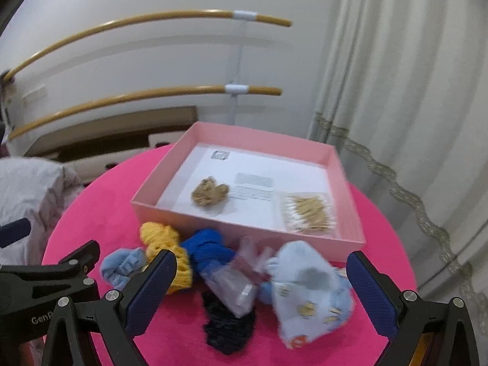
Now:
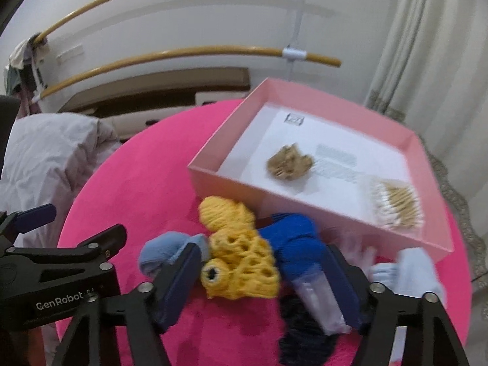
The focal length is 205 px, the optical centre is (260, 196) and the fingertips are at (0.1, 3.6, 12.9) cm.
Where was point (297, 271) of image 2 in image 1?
[205, 268]
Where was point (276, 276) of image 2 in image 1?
[189, 272]
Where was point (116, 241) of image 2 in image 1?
[92, 257]
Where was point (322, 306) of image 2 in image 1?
[225, 292]
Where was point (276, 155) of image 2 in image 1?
[198, 187]
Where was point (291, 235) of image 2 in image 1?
[199, 242]
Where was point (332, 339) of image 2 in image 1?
[247, 322]
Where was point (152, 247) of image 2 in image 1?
[108, 257]
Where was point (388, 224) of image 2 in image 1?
[296, 229]
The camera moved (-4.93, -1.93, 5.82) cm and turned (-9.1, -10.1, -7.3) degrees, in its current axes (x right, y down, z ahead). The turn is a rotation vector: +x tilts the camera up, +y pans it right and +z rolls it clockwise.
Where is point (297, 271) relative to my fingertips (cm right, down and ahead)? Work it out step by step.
In image 1: (205, 268)
Lens distortion: too large to triangulate
Estimated depth ≈ 13.0 cm
Right of the camera ≈ 2.5 cm
Down from the camera ≈ 5.1 cm
From the fingertips = (right, down, depth) − fingertips = (2.5, 5.1, 13.0) − (0.1, 3.6, 12.9) = (2.4, 1.5, 0.1) cm
Between the fingers? maybe
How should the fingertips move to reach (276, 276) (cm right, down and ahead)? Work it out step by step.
In image 1: (189, 272)
Lens distortion: too large to triangulate
Estimated depth ≈ 12.6 cm
Right of the camera ≈ 1.0 cm
Down from the camera ≈ 5.3 cm
From the fingertips = (right, down, depth) − fingertips = (1.0, 5.3, 12.6) − (0.1, 3.6, 12.9) = (0.9, 1.7, -0.3) cm
Between the fingers? maybe
